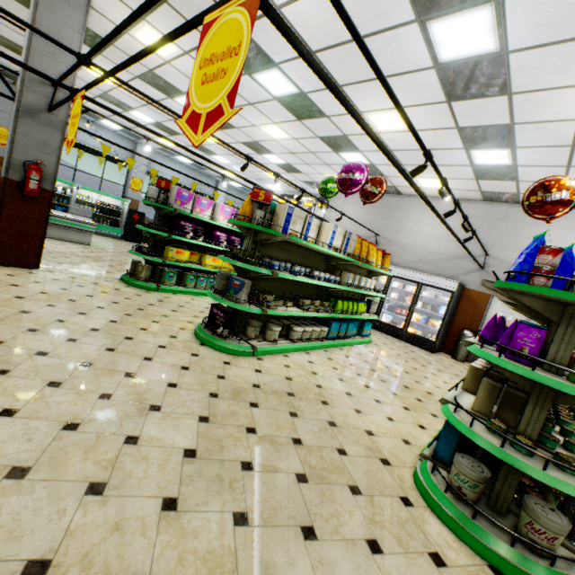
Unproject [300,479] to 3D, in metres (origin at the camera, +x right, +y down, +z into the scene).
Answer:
(0.10, 1.49, 2.24)

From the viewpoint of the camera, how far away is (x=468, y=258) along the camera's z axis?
9.23 m

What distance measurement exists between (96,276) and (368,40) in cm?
681

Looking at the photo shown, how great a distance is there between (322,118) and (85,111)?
5.08m

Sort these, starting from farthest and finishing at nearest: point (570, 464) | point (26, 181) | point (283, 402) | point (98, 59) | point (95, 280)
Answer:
1. point (98, 59)
2. point (95, 280)
3. point (26, 181)
4. point (283, 402)
5. point (570, 464)

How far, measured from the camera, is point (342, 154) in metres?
8.72

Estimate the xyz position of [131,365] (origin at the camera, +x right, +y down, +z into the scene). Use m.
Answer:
(-1.72, 0.86, 3.17)

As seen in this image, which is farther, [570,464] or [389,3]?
[389,3]

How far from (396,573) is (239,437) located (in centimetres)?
140

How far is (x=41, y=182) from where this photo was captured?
532cm

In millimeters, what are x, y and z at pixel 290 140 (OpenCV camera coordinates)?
(96, -4487, 8781)

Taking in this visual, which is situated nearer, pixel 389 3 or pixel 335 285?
pixel 389 3

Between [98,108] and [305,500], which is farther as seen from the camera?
[98,108]

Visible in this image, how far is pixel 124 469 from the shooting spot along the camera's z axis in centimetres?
188

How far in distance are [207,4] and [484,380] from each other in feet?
20.8

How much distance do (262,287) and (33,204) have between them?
4554mm

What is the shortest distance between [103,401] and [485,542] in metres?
3.11

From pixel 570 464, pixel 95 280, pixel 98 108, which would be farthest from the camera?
pixel 98 108

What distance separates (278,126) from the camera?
8023 mm

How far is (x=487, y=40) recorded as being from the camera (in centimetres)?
372

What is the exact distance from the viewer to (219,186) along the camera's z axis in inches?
736

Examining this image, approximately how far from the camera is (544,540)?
1951 mm

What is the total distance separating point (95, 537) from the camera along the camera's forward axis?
1458 mm
